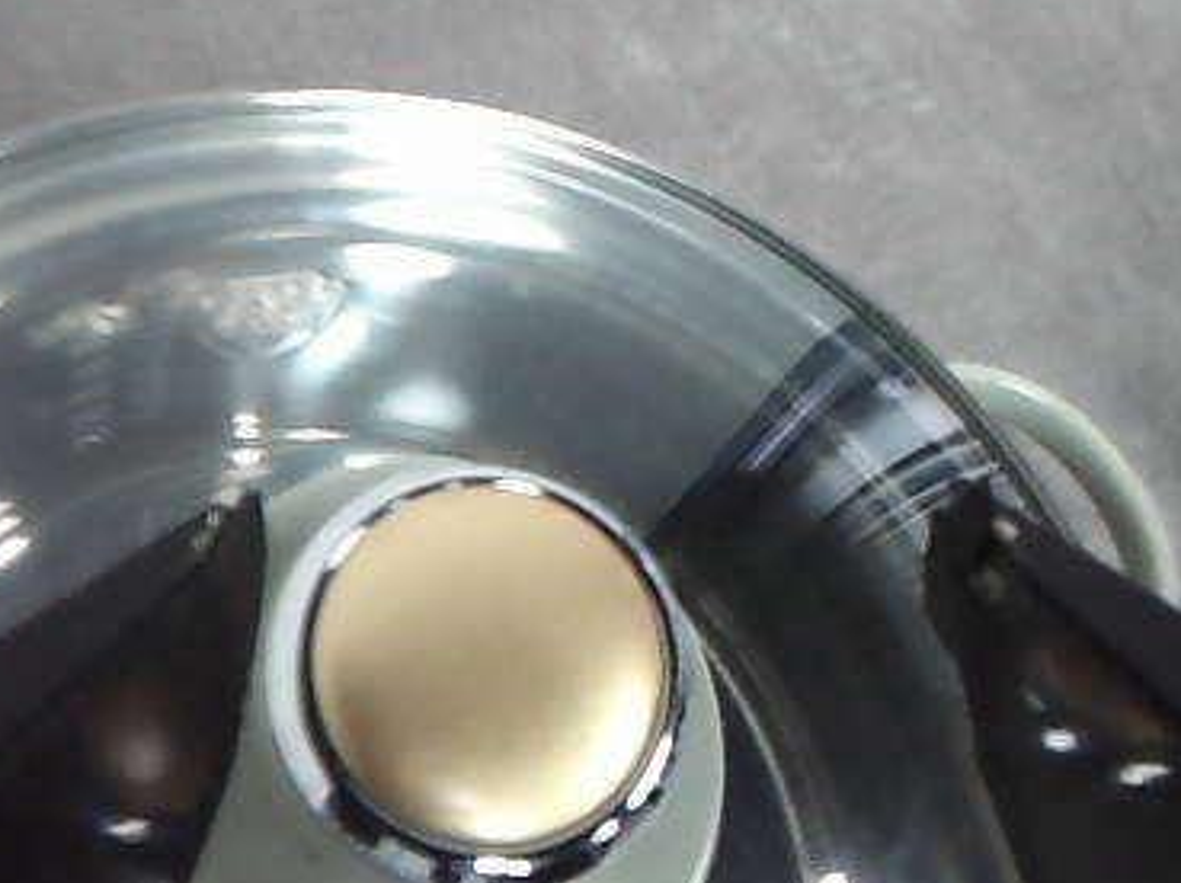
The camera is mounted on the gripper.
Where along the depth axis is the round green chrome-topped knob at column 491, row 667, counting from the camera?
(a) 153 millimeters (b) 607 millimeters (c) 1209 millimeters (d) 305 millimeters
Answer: (a) 153 millimeters
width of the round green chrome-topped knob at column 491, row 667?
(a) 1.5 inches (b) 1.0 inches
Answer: (a) 1.5 inches
